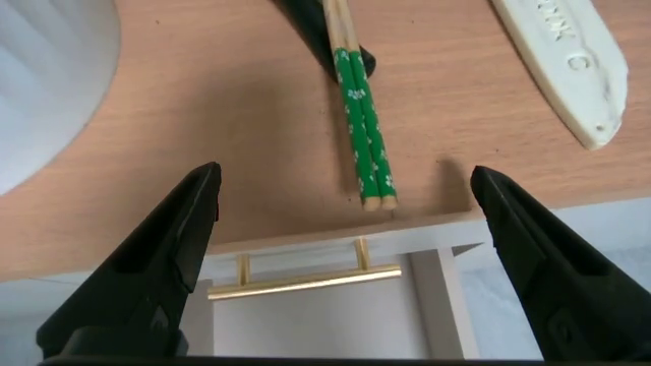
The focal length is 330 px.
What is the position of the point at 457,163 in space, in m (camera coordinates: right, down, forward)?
(0.064, -0.010, 0.160)

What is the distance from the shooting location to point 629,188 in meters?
0.16

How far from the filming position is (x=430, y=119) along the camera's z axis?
0.554 ft

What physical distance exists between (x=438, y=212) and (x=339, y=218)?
4.6cm

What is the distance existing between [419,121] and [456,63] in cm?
4.4

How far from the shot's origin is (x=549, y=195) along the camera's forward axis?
6.07 inches

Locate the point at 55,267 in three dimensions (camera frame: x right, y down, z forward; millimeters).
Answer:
(-118, 37, 144)

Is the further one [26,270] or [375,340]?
[375,340]

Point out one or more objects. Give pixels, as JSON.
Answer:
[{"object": "white knife", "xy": [565, 61]}]

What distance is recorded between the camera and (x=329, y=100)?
0.578 ft

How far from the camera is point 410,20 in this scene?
0.19m

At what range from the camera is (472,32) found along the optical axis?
188 mm

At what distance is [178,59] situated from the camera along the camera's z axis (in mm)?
192

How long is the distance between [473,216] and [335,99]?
0.295ft

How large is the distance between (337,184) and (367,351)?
1.228ft

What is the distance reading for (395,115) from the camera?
0.555 ft

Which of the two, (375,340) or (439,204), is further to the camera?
(375,340)
